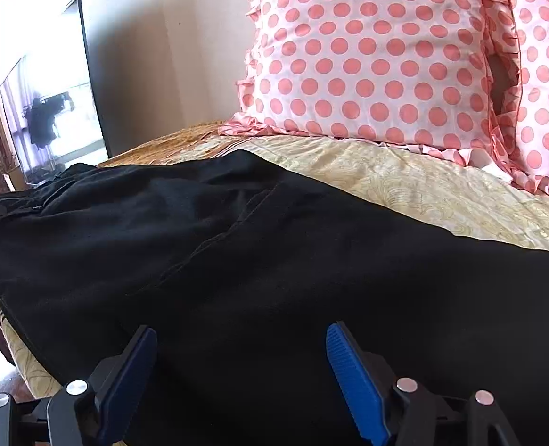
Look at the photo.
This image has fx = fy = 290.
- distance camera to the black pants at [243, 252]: 18 centimetres.
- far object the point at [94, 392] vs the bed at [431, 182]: The bed at [431, 182].
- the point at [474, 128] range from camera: 33 centimetres.
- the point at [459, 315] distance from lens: 13 centimetres.
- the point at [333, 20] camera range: 38 centimetres.
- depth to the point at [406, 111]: 36 centimetres.
